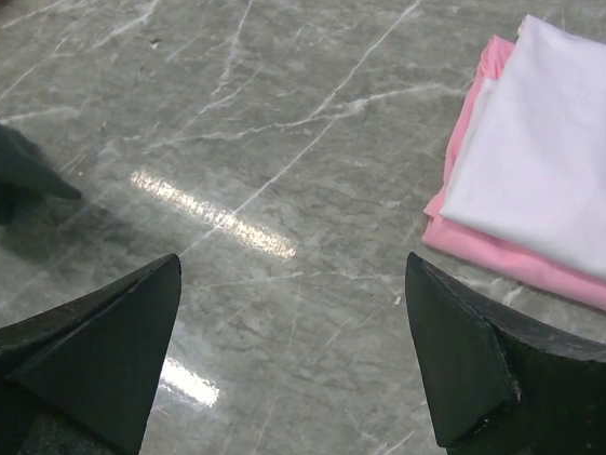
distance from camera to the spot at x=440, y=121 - 38.9 cm
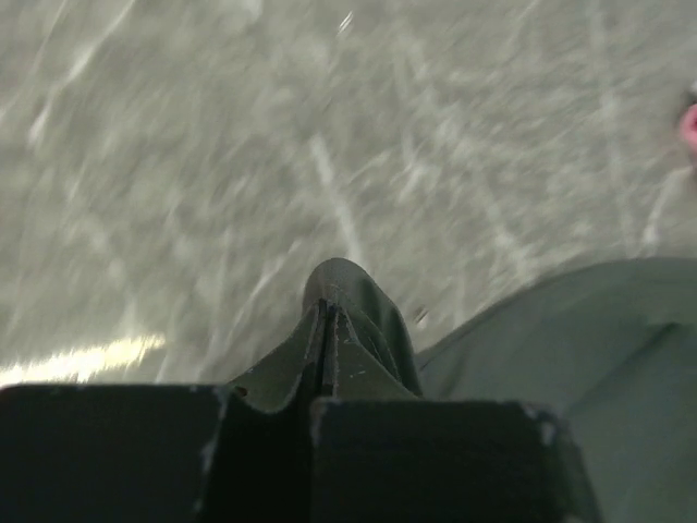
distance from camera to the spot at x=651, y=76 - 39.6 cm
